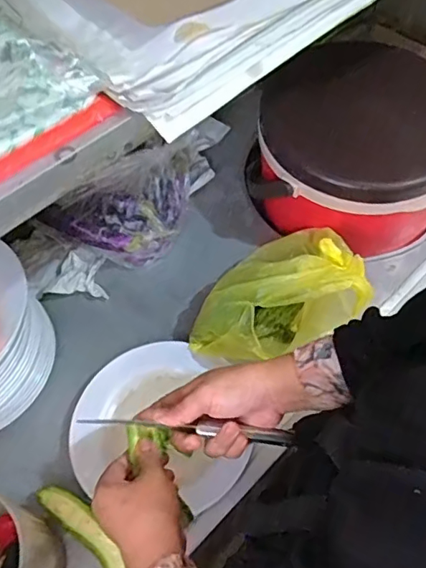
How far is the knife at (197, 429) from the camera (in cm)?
49.9
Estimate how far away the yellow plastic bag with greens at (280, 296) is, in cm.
67.1
